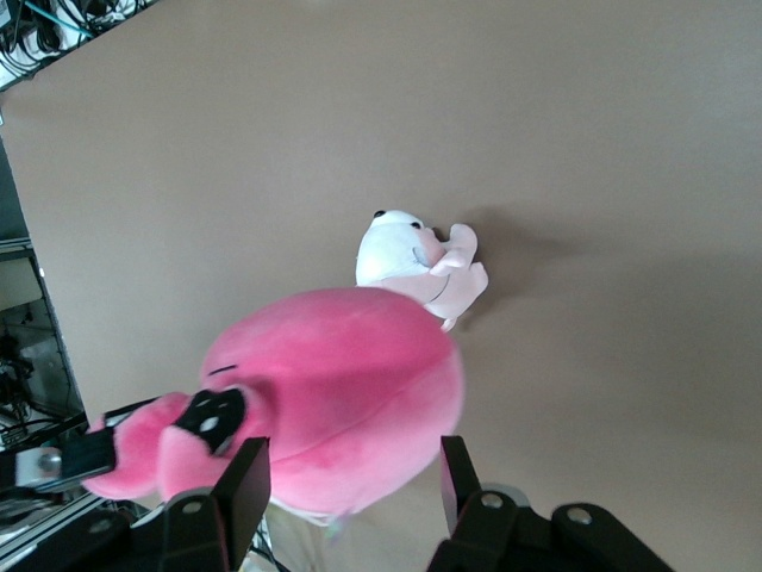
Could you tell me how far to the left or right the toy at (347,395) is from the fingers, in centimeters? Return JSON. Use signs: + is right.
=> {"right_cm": -0.7}
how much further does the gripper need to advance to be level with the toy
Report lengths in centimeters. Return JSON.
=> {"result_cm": 6.2}
